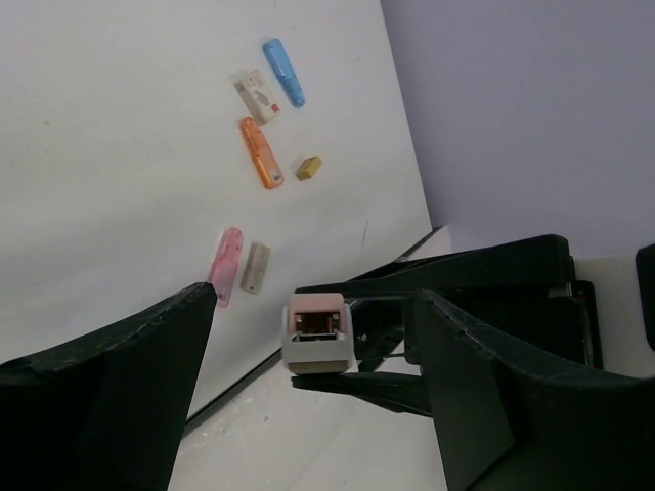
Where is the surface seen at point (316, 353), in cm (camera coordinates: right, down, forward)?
(-0.5, 4.5, 17.4)

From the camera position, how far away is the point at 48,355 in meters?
0.08

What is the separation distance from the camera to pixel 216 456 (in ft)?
1.29

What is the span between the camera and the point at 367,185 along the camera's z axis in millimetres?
643

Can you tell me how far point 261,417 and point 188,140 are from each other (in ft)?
1.00

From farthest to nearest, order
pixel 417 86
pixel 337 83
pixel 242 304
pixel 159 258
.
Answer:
pixel 417 86 > pixel 337 83 > pixel 242 304 > pixel 159 258

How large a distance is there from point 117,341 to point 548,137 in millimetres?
748

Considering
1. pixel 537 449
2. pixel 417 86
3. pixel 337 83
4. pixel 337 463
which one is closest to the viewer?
pixel 537 449

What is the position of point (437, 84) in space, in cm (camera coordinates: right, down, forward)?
(20.6, -30.9, 74.8)

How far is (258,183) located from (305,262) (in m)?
0.12

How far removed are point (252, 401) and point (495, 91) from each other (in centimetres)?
63.4

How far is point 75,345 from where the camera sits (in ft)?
0.29

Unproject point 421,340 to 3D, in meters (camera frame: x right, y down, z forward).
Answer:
(0.031, 0.031, 0.135)

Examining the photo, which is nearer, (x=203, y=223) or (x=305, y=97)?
(x=203, y=223)

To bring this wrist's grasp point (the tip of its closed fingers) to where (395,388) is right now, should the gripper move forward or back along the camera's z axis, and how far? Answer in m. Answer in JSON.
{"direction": "forward", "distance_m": 0.033}

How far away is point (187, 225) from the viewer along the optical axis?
392 millimetres

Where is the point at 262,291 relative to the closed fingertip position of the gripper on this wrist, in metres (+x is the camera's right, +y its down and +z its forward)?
(-0.068, 0.031, 0.310)

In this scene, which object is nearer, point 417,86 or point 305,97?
point 305,97

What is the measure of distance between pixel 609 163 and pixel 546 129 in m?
0.11

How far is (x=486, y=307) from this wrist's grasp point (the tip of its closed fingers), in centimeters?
9.7

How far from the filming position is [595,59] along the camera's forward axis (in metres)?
0.60

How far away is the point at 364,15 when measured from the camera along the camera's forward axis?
0.67 meters

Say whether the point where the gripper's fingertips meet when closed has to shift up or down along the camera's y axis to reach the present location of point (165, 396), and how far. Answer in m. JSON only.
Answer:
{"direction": "down", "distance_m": 0.023}

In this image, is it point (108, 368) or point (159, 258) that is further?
point (159, 258)

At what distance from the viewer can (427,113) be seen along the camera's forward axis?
0.78 meters

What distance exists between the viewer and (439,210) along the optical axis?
0.83 m

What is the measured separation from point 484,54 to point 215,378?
26.18 inches
